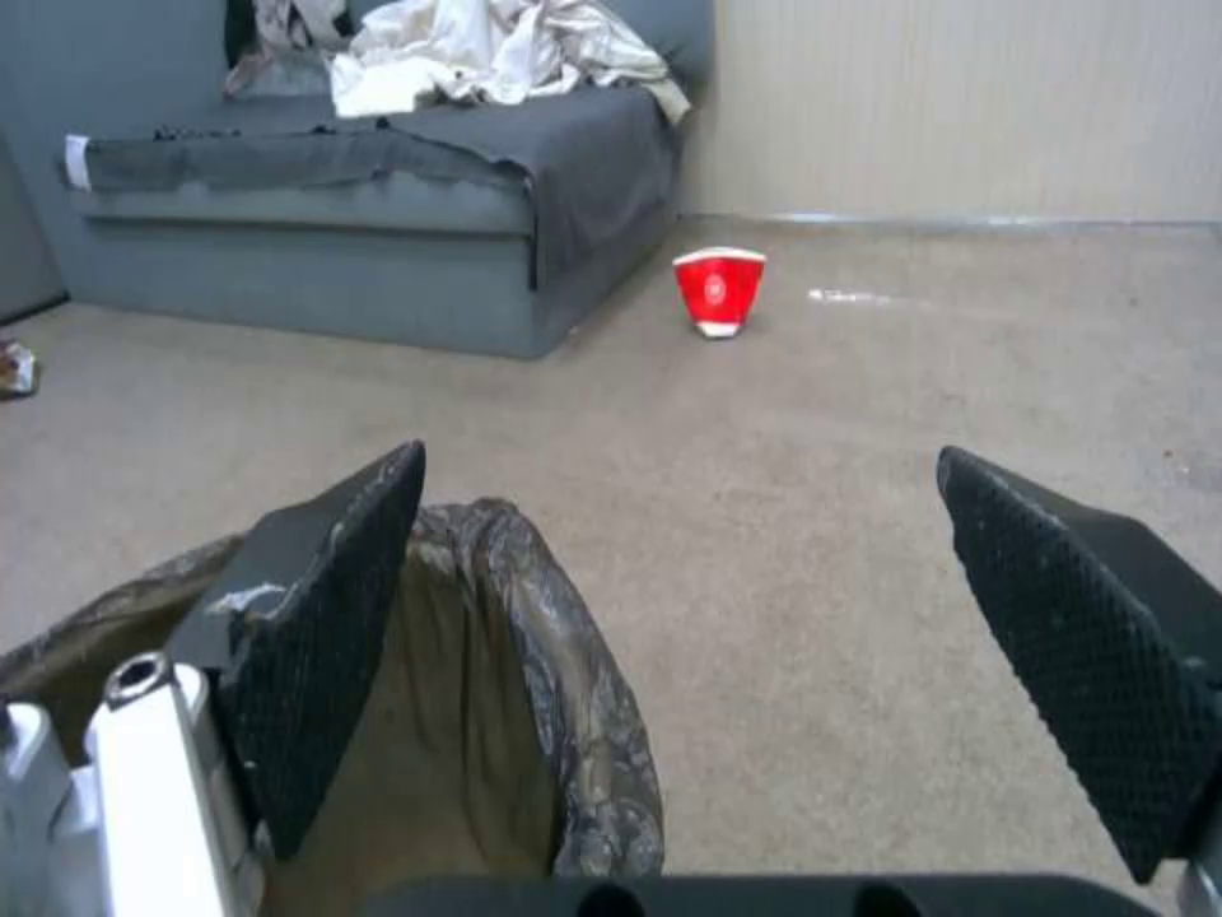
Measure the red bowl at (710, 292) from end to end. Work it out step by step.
Physical size: about 12.2 cm
Edge pixels: (682, 292), (756, 292)
Size in pixels = 756 - 682 = 74 px
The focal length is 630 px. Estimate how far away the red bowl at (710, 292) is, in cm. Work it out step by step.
Depth = focal length * physical size / size in pixels = 630 * 12.2 / 74 = 103.9 cm
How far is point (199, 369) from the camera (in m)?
1.172
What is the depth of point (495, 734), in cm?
27.2
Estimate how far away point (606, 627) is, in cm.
61.1
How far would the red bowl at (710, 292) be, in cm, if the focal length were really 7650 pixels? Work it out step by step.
Depth = focal length * physical size / size in pixels = 7650 * 12.2 / 74 = 1261.2 cm
